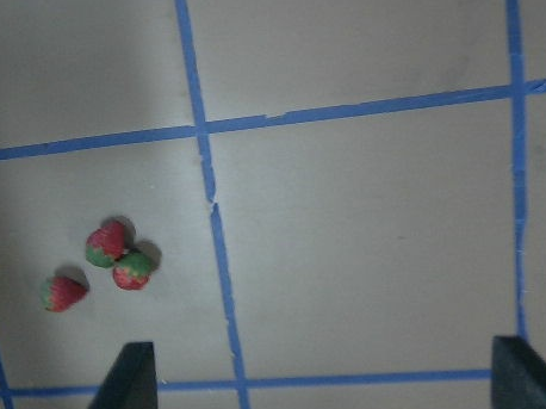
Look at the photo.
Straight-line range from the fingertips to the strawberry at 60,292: 37 centimetres.
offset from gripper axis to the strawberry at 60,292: Left: 20 centimetres and down: 9 centimetres.
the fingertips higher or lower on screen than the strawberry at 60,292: Lower.
